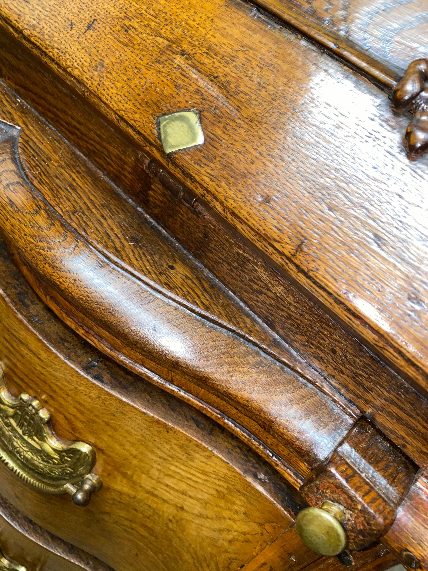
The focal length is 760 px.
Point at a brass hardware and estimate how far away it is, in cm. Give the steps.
Pixel: (322, 529)
Endpoints: (306, 507), (340, 552)
Size in the image = √((340 − 306)² + (552 − 507)²) = 56 px
True size ≈ 2.0 cm
Depth = focal length × true size ÷ size in the image = 760 × 2.0 ÷ 56 = 27.1 cm
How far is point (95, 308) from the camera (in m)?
0.316
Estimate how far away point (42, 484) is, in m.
0.344
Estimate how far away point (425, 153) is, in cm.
27.2
